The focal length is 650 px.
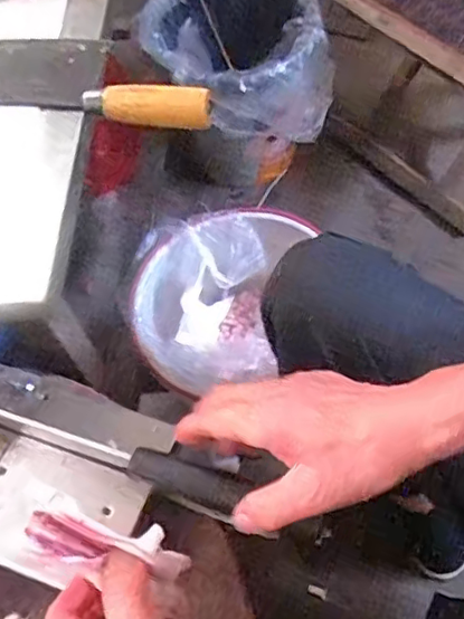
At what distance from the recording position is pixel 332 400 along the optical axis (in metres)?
0.357

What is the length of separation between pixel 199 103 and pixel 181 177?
2.038 ft

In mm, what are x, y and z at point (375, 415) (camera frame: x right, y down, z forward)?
(77, 56, 345)

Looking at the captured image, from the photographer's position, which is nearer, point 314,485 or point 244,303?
point 314,485

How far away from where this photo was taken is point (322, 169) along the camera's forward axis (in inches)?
42.69

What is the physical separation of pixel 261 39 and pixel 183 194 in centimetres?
28.9

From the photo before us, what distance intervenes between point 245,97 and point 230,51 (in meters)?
0.188

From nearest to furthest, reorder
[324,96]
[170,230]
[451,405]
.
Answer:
[451,405] → [170,230] → [324,96]

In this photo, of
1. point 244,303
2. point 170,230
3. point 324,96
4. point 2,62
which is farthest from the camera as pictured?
point 324,96

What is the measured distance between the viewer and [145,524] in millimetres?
485

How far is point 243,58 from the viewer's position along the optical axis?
3.344ft

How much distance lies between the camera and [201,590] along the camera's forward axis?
1.583ft

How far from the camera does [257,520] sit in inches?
14.28

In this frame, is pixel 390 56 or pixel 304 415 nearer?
pixel 304 415

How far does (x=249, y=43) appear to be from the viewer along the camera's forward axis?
994mm

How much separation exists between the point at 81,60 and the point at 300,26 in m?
0.499

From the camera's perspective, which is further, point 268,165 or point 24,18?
point 268,165

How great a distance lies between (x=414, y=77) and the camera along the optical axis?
1086 mm

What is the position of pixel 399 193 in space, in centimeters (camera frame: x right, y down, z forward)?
(28.3, -19.5, 106.5)

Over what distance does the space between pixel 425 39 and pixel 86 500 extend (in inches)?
28.58

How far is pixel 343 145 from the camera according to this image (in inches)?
41.74

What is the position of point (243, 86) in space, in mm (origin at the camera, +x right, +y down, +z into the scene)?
(16, -303, 864)

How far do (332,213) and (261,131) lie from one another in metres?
0.252
